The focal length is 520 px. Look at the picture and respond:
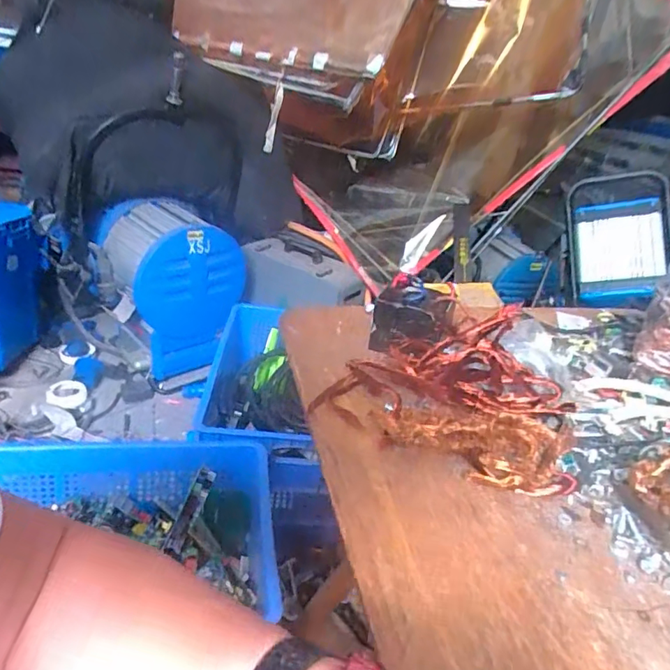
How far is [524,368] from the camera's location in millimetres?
533

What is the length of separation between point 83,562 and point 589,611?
319 millimetres

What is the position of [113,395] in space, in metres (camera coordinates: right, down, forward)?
(-0.673, 0.183, 1.567)

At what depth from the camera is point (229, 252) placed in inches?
56.93

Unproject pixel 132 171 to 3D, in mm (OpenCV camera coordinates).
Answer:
(-550, -445, 1404)

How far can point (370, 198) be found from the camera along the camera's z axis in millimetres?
1661

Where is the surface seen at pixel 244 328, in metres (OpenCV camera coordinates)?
(-0.255, -0.019, 1.455)

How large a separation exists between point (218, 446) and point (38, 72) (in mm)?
1086

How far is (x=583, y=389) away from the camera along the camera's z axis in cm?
55.7

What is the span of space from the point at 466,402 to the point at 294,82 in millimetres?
957

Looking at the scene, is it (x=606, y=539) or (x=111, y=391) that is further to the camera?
(x=111, y=391)

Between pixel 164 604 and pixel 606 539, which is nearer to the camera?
pixel 164 604

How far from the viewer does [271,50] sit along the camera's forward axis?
1163 mm

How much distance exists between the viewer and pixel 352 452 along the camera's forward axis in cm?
46.4

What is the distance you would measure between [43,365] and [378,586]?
1.606m

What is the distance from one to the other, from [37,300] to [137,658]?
1736 mm

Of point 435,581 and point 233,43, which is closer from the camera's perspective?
point 435,581

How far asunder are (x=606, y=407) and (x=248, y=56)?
1121 millimetres

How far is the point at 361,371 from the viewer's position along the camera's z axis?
1.767 ft

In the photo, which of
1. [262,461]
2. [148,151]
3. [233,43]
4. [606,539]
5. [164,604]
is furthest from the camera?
[148,151]

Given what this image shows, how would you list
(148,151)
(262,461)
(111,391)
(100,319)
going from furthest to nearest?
(100,319) → (111,391) → (148,151) → (262,461)

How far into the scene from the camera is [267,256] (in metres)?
1.741

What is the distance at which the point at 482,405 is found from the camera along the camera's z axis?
1.634ft
